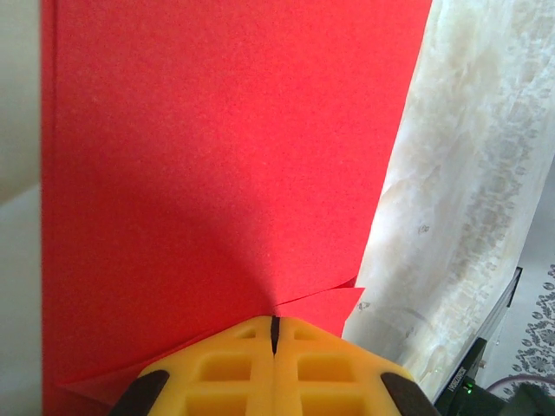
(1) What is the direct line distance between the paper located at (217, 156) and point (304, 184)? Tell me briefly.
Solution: About 0.029 meters.
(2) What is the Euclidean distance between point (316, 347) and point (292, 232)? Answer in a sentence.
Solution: It's about 0.030 meters.
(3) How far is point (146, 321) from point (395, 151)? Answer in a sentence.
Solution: It comes to 0.096 meters.
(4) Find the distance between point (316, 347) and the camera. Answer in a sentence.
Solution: It's roughly 0.073 meters from the lens.
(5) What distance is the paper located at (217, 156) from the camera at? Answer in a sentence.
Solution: The camera is 0.068 meters from the paper located at (217, 156).
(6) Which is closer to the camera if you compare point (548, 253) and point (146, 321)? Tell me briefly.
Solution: Looks like point (146, 321).
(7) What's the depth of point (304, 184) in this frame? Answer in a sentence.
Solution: That's 0.090 meters.
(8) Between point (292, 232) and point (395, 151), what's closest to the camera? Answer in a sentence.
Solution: It looks like point (292, 232) is nearer.
